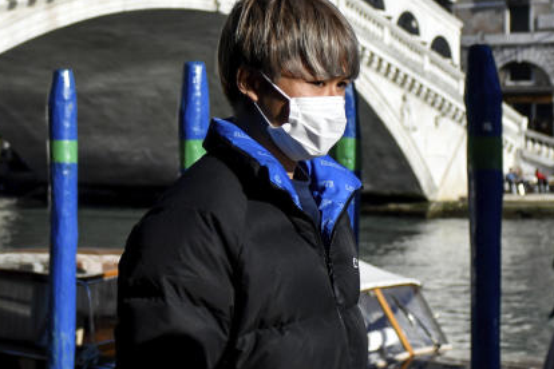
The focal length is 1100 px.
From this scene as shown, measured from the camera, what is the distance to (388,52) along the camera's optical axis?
74.3 feet

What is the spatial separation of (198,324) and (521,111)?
101 feet

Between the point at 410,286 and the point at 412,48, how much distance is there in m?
17.9

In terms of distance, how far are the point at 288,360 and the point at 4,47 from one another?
1484 cm

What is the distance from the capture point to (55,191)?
17.6 feet

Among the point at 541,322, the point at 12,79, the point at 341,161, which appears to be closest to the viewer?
the point at 341,161

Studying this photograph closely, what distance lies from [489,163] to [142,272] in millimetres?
2908

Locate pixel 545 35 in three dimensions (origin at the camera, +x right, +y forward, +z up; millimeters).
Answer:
(7212, 30491, 4054)

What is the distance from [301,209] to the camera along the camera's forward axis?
164 cm

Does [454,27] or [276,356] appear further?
[454,27]

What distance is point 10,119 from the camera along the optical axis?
2460 centimetres

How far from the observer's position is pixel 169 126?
81.3ft

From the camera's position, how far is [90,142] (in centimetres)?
2643

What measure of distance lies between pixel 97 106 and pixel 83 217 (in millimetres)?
2832

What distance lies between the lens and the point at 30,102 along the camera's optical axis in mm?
23402

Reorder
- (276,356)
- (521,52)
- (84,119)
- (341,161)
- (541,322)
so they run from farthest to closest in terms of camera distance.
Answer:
(521,52), (84,119), (541,322), (341,161), (276,356)

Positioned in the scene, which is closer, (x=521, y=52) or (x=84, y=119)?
(x=84, y=119)

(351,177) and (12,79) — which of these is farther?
(12,79)

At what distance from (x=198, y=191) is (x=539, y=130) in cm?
3018

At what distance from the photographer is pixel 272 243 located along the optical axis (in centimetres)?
158

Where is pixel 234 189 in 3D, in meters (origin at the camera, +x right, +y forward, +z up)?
(-0.06, 1.57, -0.01)

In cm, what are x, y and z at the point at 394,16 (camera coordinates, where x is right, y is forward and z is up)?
(313, 2983, 452)

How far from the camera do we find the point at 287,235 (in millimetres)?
1611
